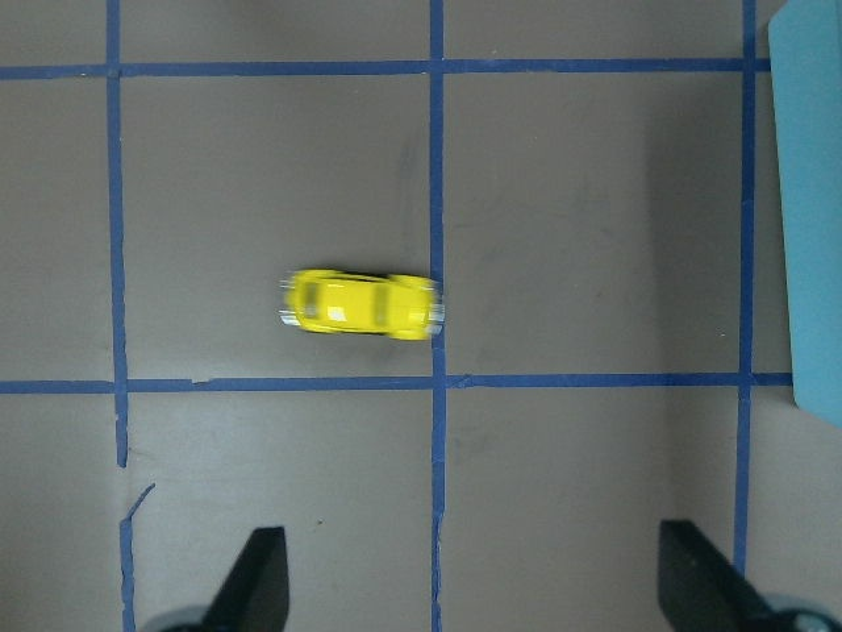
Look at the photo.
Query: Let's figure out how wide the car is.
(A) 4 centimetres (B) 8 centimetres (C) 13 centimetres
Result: (A) 4 centimetres
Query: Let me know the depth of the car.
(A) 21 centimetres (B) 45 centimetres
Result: (B) 45 centimetres
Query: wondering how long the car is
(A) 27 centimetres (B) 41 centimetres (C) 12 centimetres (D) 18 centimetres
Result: (C) 12 centimetres
